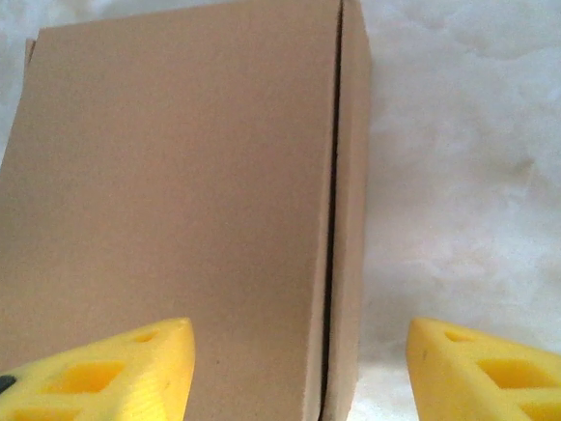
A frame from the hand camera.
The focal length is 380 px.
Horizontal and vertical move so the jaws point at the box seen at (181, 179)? 4.2cm to the left; 1.8cm up
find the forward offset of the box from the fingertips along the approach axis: 5.5cm
